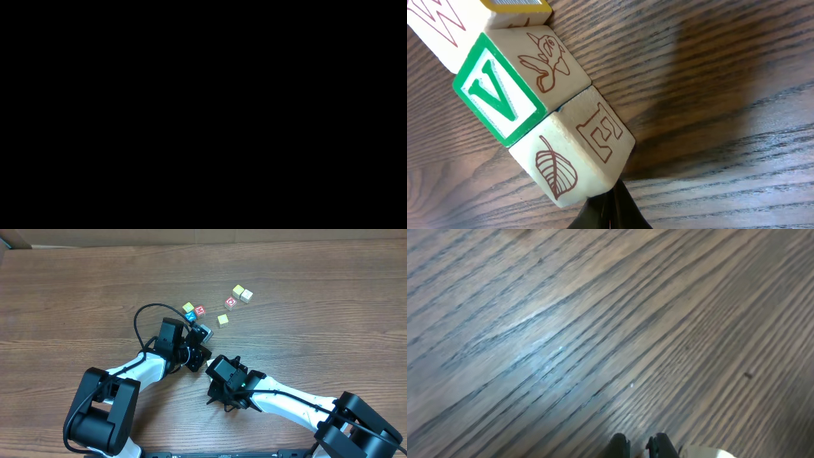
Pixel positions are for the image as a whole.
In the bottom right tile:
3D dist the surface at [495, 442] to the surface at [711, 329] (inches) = 4.3
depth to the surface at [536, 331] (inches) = 4.7
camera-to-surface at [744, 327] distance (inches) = 5.7
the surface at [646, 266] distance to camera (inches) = 5.6
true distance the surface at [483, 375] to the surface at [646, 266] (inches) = 3.5
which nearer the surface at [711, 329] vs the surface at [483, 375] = surface at [483, 375]
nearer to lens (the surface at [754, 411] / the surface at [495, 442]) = surface at [495, 442]
